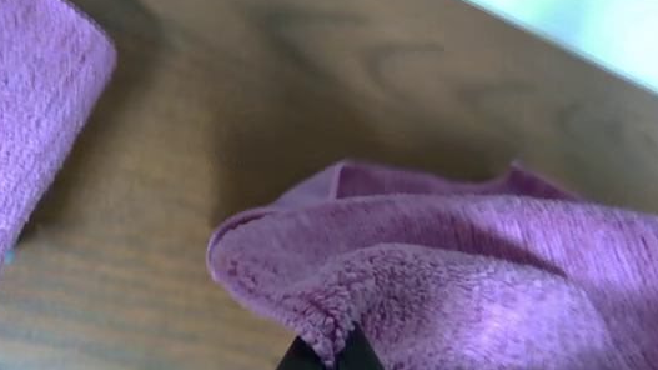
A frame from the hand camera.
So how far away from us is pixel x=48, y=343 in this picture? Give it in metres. 0.218
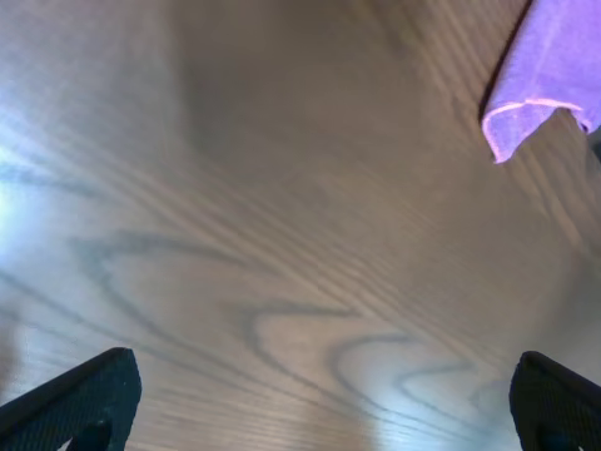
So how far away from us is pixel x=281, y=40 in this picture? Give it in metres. 0.250
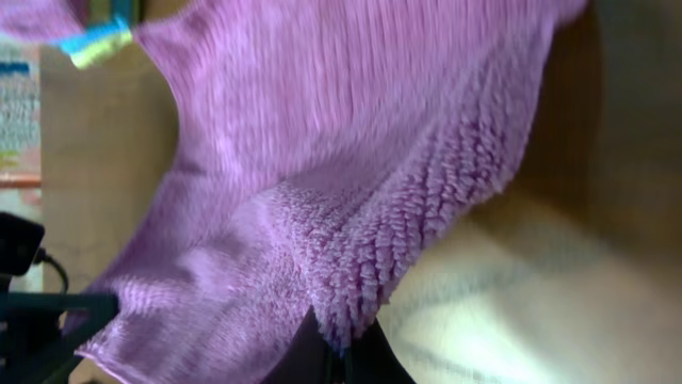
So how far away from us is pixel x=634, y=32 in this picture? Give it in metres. 0.111
